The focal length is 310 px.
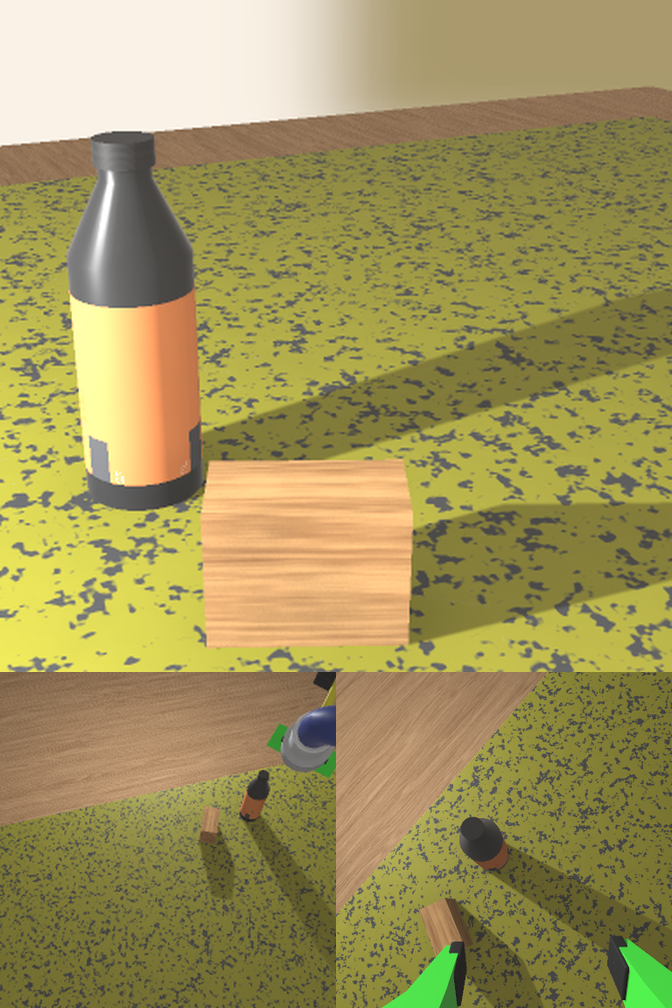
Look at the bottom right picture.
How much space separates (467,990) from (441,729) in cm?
126.0

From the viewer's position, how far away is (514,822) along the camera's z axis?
0.580m

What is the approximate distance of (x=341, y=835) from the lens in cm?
140.5

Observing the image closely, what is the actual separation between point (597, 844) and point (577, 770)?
151mm

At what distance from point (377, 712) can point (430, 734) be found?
309 millimetres

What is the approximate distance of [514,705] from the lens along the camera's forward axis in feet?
4.813

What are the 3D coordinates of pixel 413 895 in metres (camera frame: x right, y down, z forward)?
(-0.166, 0.102, 0.568)

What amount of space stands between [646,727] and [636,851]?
0.253 meters

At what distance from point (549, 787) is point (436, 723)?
1.093 m

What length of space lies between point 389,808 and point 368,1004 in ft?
3.332

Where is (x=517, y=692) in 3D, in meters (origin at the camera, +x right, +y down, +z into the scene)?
(0.067, -0.714, 1.482)

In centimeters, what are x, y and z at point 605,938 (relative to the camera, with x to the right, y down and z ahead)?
(17.4, 16.8, 51.7)

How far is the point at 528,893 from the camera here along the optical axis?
0.547 metres

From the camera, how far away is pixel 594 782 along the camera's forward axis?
582mm

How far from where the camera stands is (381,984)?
1.766 feet

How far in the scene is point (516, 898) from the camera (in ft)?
1.797

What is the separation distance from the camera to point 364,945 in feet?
1.827

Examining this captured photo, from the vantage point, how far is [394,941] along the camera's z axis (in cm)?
55.3
